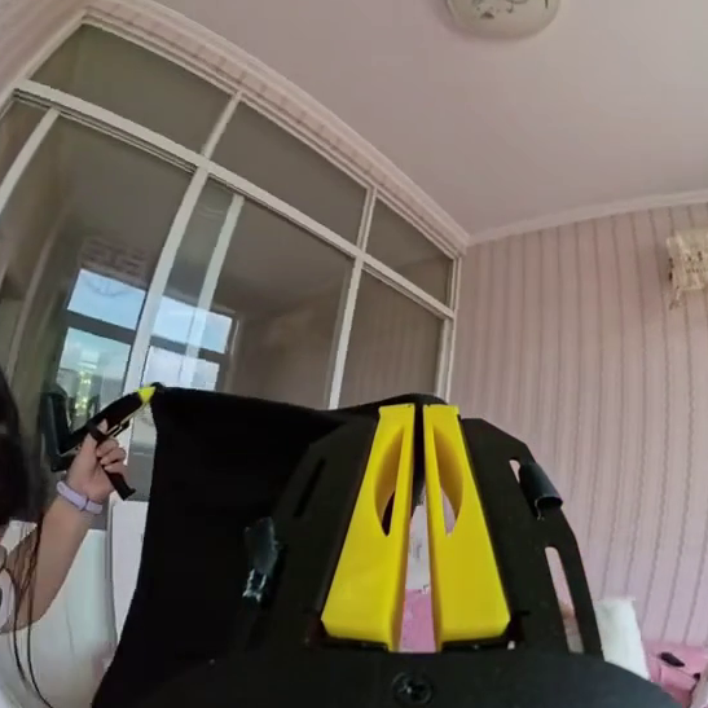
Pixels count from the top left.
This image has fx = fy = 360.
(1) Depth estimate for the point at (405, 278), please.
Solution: 2.41 meters.
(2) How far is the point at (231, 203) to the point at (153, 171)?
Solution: 0.40 meters.
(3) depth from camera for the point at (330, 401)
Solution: 1.96 meters.
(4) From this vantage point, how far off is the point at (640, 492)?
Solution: 1.47 meters.
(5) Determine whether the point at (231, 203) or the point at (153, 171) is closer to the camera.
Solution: The point at (153, 171).
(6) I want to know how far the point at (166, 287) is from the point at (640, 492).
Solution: 2.58 meters.
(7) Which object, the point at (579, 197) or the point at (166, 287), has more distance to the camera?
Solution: The point at (579, 197).
